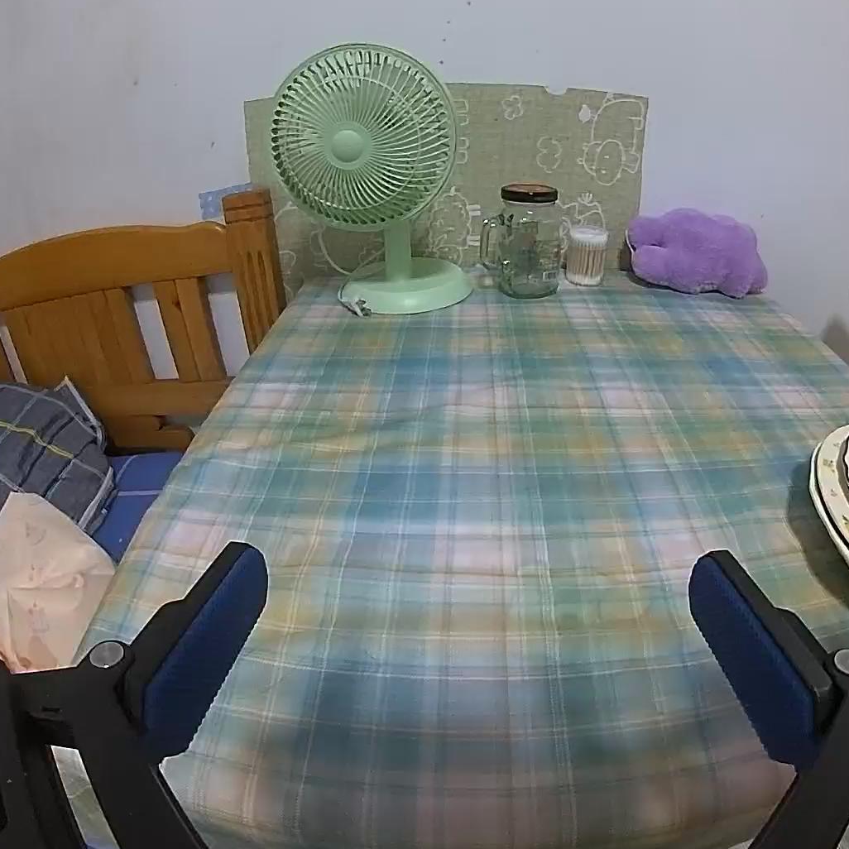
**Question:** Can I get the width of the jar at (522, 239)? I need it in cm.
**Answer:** 10.4cm

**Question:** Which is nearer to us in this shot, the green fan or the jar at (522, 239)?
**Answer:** the green fan

